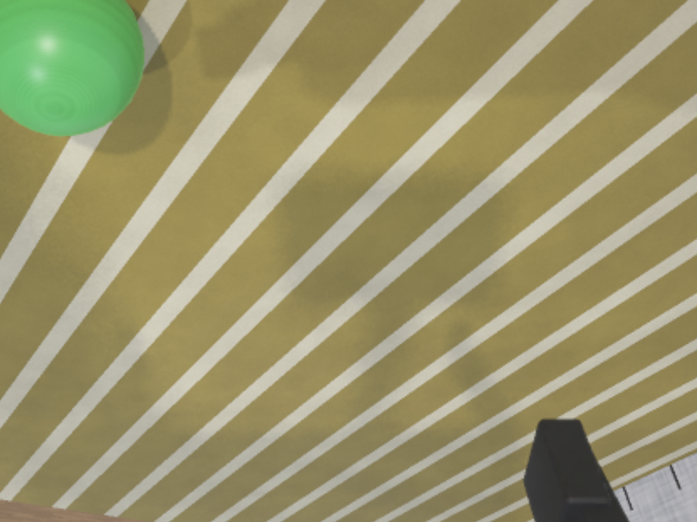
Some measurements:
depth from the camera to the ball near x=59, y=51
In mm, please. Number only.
189
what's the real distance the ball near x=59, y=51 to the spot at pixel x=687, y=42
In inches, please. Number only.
7.4
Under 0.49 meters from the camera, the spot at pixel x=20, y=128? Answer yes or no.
Yes.
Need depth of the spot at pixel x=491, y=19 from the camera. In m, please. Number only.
0.249
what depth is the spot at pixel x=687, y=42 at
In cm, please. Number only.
26.7
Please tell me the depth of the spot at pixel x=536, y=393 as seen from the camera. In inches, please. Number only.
17.4
